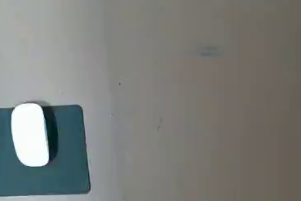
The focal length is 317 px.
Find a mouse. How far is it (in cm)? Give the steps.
Position in the image: (30, 134)
Edge pixels: (25, 103), (34, 166)
Size in pixels = sqrt((34 - 25)^2 + (166 - 103)^2) = 64 px
Physical size ≈ 11.3 cm
Distance from the camera = focal length * physical size / size in pixels = 317 * 11.3 / 64 = 56.0 cm
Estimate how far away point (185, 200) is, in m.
0.581
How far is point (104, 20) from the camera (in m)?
0.534
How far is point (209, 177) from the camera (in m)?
0.573
